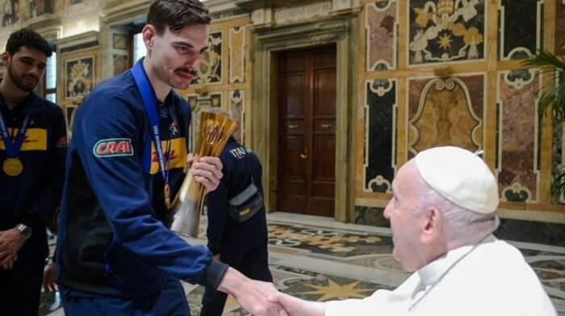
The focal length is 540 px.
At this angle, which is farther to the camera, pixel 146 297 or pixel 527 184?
pixel 527 184

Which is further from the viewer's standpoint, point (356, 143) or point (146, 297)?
point (356, 143)

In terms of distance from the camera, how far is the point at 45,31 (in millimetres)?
14234

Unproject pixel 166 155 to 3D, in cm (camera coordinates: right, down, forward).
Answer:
(-40, -1, 188)

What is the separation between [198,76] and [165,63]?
9040 mm

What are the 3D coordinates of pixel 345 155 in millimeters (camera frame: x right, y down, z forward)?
(982, -44, 8375)

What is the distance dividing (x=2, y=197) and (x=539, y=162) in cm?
609

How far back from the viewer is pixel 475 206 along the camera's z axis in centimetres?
141

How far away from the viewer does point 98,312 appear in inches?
70.5

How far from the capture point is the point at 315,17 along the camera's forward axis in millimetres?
8703

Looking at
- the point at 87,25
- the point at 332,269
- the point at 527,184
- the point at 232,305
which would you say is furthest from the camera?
the point at 87,25

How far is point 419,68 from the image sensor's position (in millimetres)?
7660

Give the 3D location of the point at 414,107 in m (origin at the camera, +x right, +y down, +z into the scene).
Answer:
(1.88, -0.72, 7.70)

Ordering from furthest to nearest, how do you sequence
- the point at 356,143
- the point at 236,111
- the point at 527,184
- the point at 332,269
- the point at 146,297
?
the point at 236,111, the point at 356,143, the point at 527,184, the point at 332,269, the point at 146,297

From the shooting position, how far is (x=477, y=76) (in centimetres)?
715

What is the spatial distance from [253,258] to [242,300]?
2.01m

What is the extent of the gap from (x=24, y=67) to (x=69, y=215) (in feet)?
4.72

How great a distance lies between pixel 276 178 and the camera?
9.55 m

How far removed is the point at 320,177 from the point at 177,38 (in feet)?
24.3

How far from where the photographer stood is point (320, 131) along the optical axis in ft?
29.7

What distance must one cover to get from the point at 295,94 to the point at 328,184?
1.70m

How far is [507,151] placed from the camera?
22.8 ft
